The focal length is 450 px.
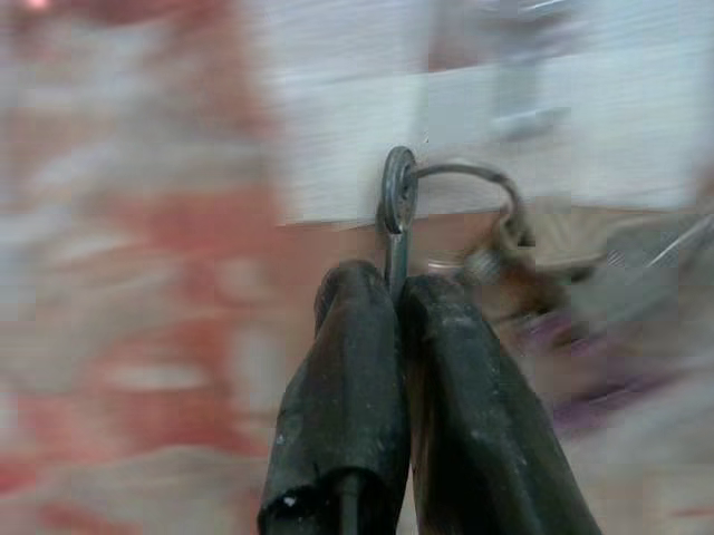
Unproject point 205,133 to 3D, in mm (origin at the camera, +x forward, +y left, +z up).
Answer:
(102, 34, 30)

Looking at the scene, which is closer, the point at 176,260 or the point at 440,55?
the point at 440,55

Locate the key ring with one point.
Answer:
(398, 201)

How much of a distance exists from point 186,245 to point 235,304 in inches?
0.85

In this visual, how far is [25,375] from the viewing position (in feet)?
0.44

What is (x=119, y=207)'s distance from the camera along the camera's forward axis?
0.362 ft

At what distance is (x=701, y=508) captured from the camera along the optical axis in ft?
0.63

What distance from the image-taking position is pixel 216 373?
13.9cm

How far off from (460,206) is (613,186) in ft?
0.12

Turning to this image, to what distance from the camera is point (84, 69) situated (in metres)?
0.10

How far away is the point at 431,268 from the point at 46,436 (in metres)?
0.14

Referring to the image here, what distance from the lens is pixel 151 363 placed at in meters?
0.14

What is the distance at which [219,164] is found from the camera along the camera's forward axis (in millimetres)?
106

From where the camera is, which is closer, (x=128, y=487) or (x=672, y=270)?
(x=672, y=270)

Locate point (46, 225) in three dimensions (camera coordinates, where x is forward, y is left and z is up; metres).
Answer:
(0.112, 0.077, 0.009)

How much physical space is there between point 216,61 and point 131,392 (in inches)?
4.09

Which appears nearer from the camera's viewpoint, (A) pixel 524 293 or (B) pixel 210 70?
(B) pixel 210 70

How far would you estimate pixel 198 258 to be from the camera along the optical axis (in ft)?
0.39
